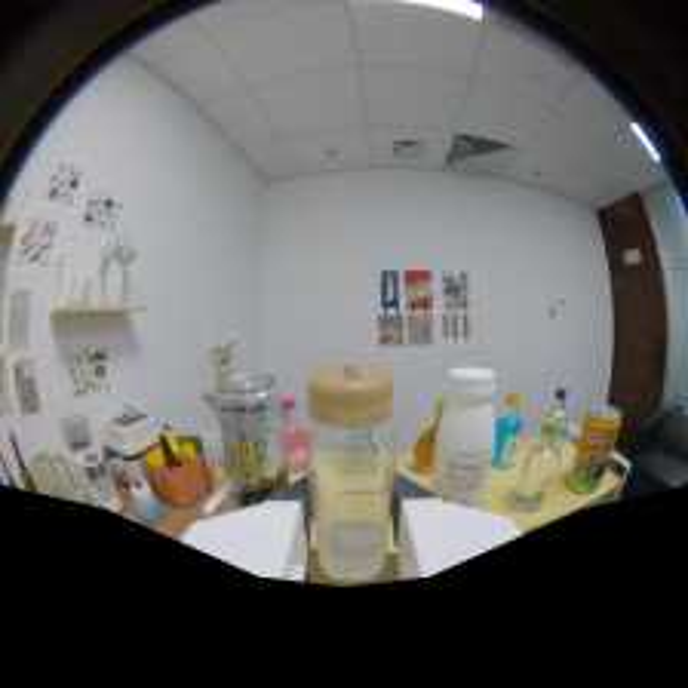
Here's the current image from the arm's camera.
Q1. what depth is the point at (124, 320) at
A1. 762 millimetres

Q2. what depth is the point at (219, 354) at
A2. 1359 millimetres

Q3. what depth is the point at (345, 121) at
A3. 1261 millimetres

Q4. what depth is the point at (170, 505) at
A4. 573 millimetres

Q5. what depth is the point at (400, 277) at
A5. 1945 millimetres

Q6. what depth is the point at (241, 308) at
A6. 1764 millimetres

